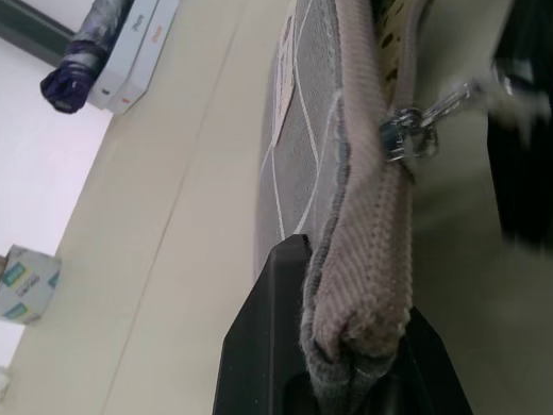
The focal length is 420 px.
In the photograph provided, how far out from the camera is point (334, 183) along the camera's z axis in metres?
0.06

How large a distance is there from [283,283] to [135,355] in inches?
8.85

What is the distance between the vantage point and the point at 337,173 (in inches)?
2.44

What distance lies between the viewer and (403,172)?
0.06 m

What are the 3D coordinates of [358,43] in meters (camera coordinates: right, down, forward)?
(0.014, -0.028, 0.071)

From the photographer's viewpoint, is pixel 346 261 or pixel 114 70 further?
pixel 114 70

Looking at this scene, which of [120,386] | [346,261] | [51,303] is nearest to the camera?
[346,261]

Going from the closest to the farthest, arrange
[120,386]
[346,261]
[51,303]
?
[346,261], [120,386], [51,303]

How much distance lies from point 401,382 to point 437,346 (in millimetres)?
11

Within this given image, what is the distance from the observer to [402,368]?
0.06 meters

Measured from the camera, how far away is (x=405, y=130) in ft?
0.20

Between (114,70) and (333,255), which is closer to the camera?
(333,255)

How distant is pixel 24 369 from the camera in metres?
0.47

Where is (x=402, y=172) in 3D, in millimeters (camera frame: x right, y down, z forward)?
(18, -5, 61)

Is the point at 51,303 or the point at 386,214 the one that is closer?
the point at 386,214

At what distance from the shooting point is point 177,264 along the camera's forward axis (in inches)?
10.40

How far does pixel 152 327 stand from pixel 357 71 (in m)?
0.23

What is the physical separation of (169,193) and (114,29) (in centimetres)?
34.8

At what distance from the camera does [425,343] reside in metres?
0.07

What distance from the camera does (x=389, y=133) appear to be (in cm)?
6.2

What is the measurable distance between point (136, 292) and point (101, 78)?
0.34 metres

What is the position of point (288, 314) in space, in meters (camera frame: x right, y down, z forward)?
(0.002, 0.017, 0.067)
